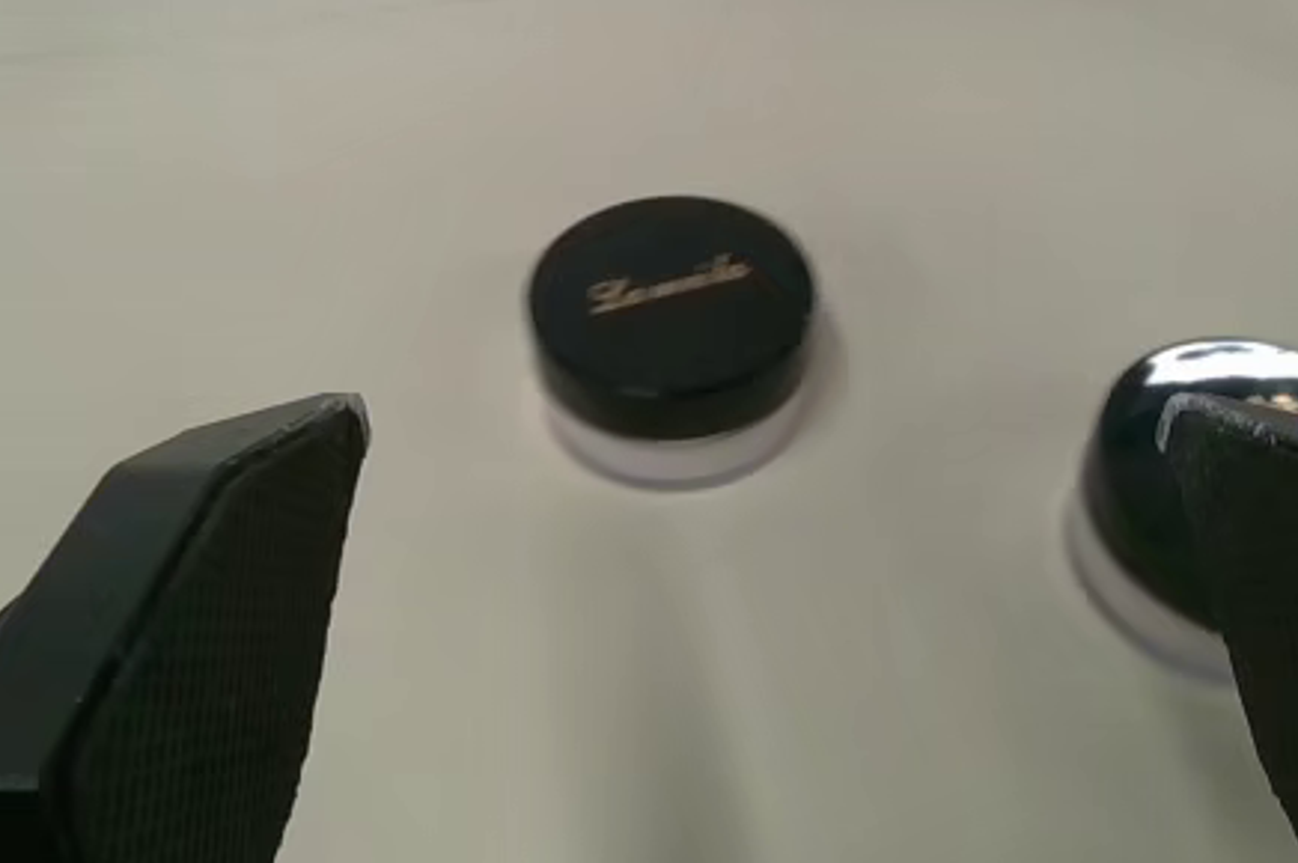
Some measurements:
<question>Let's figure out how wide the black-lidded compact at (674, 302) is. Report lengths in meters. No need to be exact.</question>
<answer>Approximately 0.05 m.</answer>
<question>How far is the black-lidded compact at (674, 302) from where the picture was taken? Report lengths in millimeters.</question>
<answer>Approximately 212 mm.</answer>
